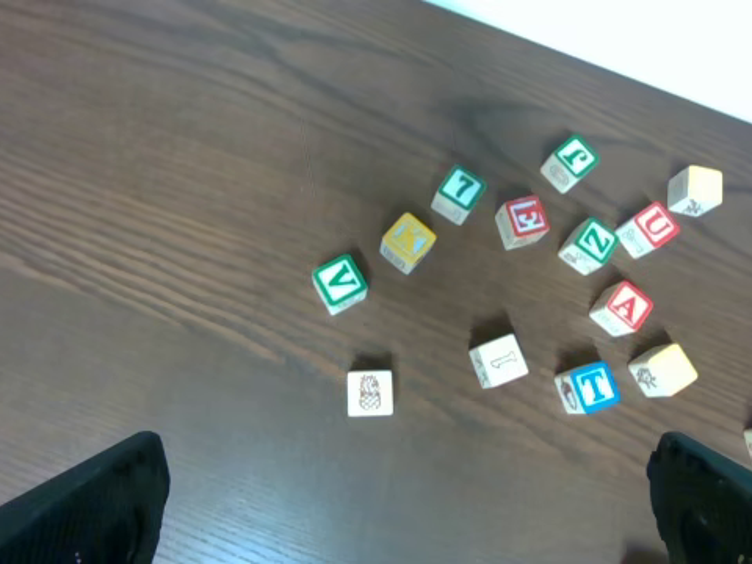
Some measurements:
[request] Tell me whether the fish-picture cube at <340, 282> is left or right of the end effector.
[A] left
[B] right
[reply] A
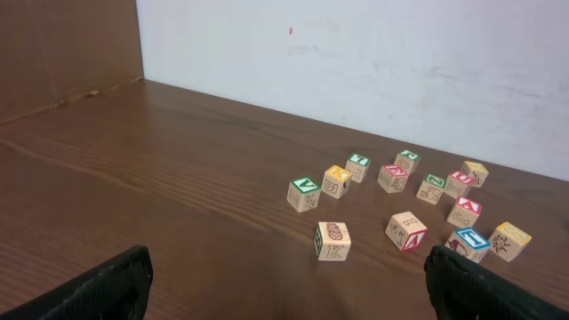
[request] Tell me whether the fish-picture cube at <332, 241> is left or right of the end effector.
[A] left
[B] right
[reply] B
